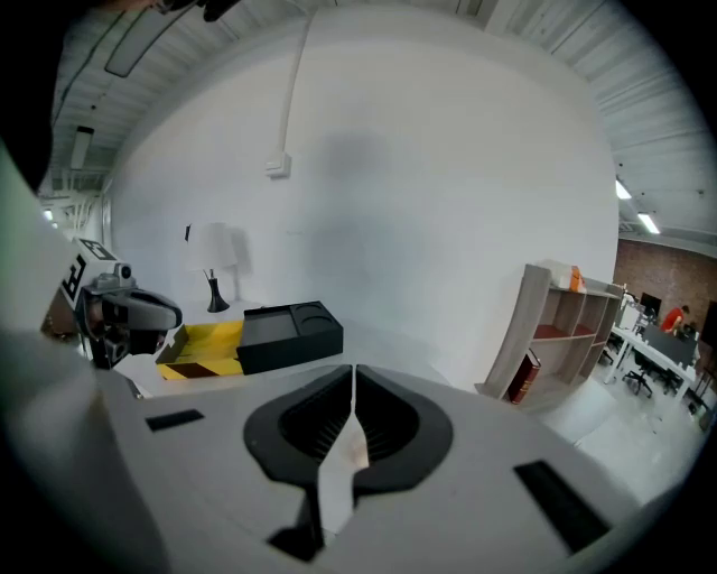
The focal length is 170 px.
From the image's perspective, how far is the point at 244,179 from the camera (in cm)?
59.5

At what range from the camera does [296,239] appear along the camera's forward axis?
0.630 m

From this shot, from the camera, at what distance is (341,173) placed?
55.0 centimetres

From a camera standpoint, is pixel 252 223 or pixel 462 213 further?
pixel 252 223

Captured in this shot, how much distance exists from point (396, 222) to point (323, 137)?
43.5cm

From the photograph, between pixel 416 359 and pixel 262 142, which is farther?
pixel 262 142

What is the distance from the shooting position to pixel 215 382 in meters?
0.276

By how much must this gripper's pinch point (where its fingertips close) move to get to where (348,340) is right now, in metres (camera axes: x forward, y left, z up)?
(0.392, 0.012, -0.125)

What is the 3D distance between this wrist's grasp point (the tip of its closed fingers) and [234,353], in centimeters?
43.7

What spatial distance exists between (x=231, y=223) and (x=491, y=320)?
1228 mm

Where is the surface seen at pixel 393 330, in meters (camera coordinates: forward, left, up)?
(0.663, -0.156, -0.197)

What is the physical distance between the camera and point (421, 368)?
390 millimetres

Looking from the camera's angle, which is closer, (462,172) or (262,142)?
(462,172)

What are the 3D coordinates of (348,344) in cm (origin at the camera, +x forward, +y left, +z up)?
(48.0, 1.9, -18.6)

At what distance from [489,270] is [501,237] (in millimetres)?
141

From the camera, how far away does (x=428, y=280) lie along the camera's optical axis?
60.0 centimetres

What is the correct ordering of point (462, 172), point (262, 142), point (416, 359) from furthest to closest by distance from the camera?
point (262, 142), point (462, 172), point (416, 359)

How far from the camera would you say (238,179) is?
1.965 feet

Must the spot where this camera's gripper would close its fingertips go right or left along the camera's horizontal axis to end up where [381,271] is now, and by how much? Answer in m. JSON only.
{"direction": "right", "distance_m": 0.103}

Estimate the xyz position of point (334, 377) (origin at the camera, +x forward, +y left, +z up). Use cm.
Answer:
(9.5, 1.3, -5.8)

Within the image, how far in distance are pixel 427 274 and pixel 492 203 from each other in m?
0.377

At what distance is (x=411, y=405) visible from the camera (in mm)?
60

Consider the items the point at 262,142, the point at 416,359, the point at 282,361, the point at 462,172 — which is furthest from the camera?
the point at 262,142

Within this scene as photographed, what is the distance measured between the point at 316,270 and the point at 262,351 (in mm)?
379

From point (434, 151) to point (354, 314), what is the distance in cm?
69.0

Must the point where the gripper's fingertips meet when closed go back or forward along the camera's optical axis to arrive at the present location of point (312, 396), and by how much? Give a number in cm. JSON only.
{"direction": "back", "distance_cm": 3.6}

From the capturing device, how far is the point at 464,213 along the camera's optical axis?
1.724 ft
